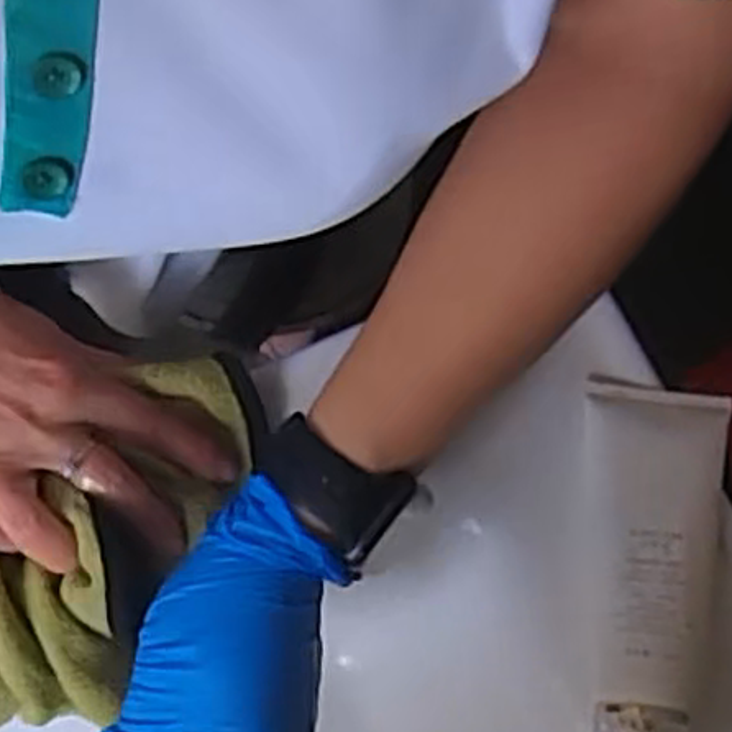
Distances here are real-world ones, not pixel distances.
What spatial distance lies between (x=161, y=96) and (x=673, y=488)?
286 mm

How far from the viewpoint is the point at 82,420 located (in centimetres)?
43.0

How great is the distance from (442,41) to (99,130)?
9.1 centimetres

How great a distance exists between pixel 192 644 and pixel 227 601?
18mm

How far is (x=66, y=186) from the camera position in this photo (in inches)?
11.78

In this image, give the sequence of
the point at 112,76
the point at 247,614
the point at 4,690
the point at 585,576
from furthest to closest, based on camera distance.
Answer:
the point at 585,576 → the point at 4,690 → the point at 247,614 → the point at 112,76

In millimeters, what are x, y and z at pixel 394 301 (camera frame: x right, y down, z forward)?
(10, -23, 407)

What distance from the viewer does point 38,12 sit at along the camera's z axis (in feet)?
0.865

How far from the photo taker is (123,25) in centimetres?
27.1

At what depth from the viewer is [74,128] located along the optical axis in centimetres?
28.9

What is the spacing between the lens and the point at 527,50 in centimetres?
31.0

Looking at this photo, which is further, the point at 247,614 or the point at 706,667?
the point at 706,667

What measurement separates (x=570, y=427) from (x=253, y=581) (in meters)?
0.180

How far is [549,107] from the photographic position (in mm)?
391

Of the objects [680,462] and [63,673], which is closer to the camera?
[63,673]

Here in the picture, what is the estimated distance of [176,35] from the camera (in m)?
0.275

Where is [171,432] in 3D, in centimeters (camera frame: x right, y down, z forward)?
(-7.9, 2.7, 45.4)

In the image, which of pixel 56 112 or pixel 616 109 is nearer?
pixel 56 112

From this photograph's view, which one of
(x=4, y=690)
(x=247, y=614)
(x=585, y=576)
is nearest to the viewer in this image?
(x=247, y=614)

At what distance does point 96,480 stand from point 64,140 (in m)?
0.165

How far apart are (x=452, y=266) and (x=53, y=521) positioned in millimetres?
171

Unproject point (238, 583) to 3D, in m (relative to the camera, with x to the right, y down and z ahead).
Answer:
(-0.043, 0.074, 0.380)

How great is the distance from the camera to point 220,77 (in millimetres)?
285
